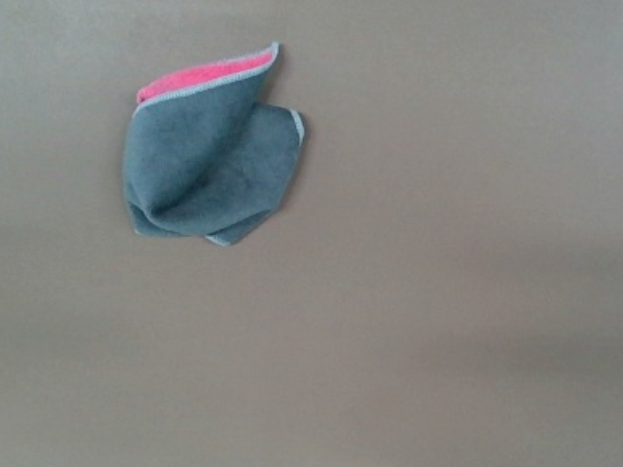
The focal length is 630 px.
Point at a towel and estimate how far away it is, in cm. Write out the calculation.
Position in the image: (211, 153)
Endpoints: (125, 181), (303, 129)
Size in pixels = √((303 - 125)² + (181 - 129)²) = 185 px
Physical size ≈ 15.5 cm
Depth = focal length · physical size / size in pixels = 630 · 15.5 / 185 = 52.8 cm
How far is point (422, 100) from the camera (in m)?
0.541
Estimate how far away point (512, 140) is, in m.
0.549
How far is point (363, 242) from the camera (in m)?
0.575
